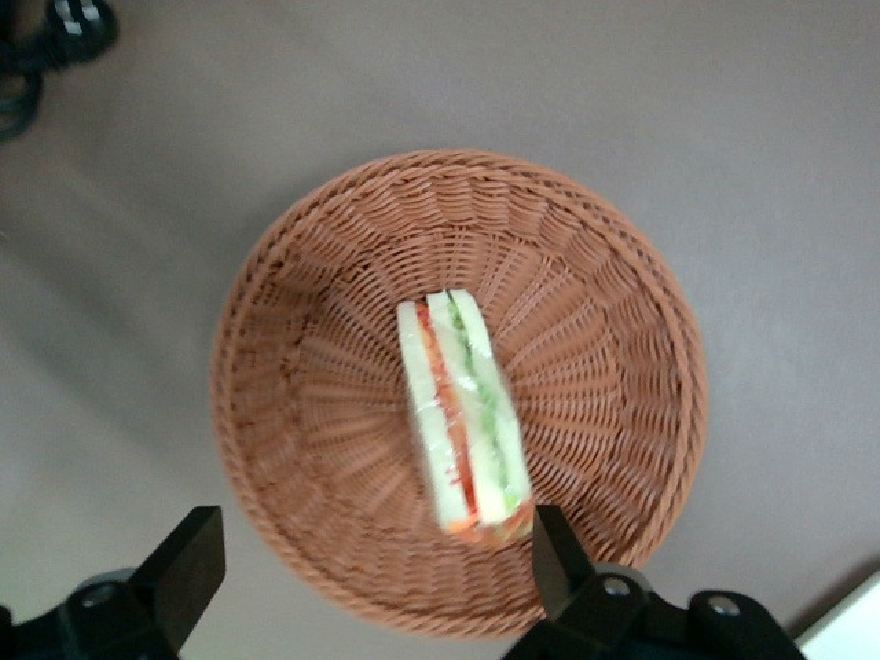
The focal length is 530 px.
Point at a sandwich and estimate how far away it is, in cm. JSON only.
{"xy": [459, 398], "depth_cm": 27.5}
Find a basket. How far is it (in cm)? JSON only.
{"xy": [591, 323], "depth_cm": 33.5}
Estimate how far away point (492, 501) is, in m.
0.239
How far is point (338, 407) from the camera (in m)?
0.363
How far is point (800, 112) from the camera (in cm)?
31.3
